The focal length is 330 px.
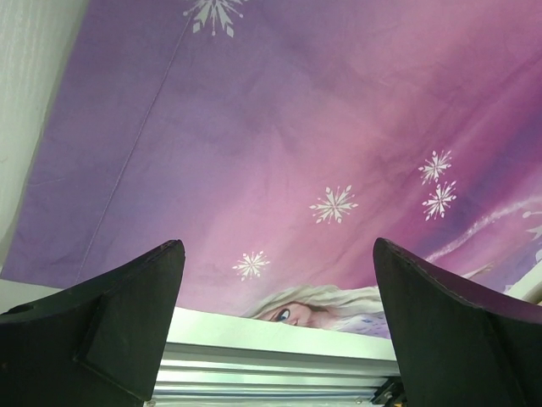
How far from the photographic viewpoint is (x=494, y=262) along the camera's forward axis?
0.424m

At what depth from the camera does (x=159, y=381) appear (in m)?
0.378

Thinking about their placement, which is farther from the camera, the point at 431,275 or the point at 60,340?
the point at 431,275

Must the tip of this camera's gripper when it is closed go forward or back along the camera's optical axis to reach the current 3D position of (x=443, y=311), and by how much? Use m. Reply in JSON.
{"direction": "back", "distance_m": 0.063}

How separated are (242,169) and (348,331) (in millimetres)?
276

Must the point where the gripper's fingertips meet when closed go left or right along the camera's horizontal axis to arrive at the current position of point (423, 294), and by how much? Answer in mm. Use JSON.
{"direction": "right", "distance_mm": 43}

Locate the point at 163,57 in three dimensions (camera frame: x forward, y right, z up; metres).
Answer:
(0.189, -0.065, 0.085)

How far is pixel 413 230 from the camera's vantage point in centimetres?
33.3

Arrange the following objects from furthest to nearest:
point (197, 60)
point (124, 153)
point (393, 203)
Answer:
1. point (393, 203)
2. point (124, 153)
3. point (197, 60)

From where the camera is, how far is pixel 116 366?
89mm

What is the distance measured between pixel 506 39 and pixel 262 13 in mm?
188

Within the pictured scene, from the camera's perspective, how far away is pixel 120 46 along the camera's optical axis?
0.594 feet

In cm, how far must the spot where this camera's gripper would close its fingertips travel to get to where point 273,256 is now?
16.3

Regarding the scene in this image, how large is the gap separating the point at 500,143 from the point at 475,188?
4.9cm

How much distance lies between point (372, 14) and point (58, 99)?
0.197m

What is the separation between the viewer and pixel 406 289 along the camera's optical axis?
0.360ft

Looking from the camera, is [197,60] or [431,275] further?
[197,60]

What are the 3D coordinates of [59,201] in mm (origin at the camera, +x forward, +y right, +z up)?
(222, -146, 2)

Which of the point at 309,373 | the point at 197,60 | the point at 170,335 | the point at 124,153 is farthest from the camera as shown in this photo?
the point at 309,373

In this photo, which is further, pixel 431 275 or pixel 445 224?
pixel 445 224

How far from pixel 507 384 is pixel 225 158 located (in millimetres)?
203

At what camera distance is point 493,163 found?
0.317 metres

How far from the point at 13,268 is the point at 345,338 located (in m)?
0.371

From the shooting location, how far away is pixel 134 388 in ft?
0.328

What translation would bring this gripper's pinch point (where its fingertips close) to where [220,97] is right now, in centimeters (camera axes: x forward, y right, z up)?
(6.2, -3.6, 8.7)

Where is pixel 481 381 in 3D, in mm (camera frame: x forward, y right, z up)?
(71, 45, -39)

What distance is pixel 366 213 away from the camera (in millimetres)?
304
